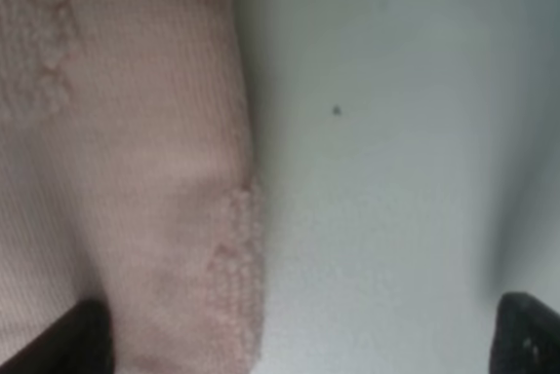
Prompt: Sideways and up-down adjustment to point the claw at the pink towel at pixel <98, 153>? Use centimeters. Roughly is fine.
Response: left 3 cm, then up 4 cm

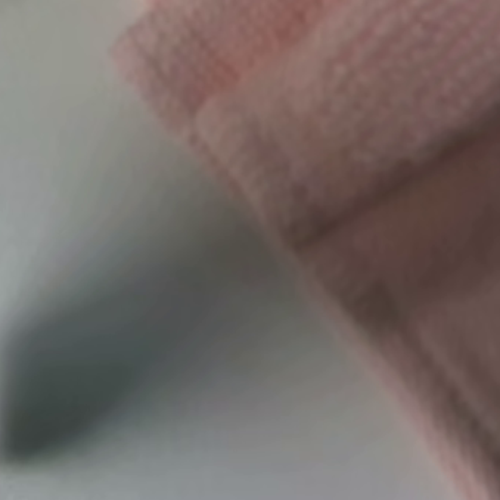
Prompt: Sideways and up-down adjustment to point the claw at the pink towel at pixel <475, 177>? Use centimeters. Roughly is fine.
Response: right 3 cm, then up 3 cm

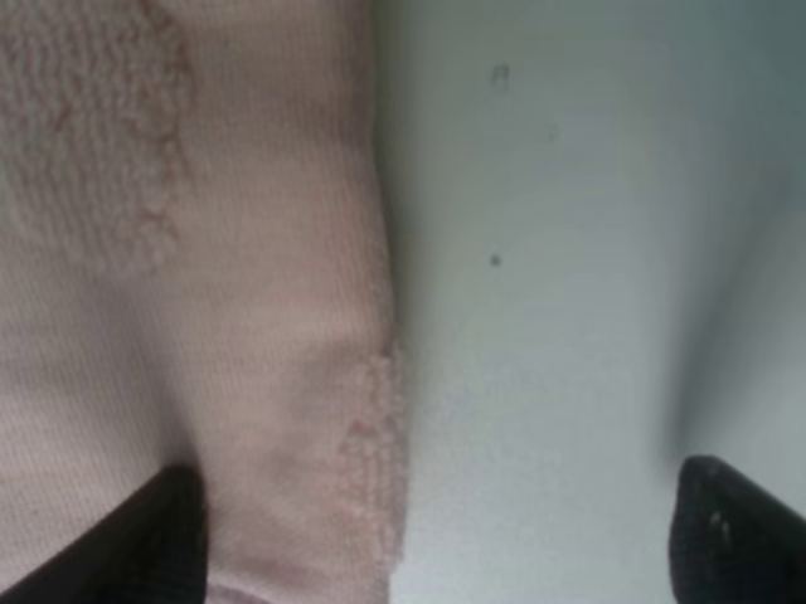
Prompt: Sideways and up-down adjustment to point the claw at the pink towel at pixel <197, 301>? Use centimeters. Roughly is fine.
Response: left 3 cm, then up 4 cm

